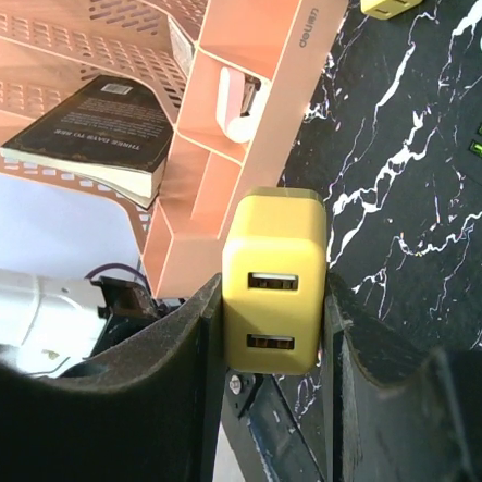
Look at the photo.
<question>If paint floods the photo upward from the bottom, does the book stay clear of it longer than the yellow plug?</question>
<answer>yes</answer>
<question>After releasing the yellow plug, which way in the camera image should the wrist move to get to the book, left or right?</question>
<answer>left</answer>
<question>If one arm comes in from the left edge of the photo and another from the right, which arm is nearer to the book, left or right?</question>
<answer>left</answer>
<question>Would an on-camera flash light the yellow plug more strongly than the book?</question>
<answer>yes</answer>
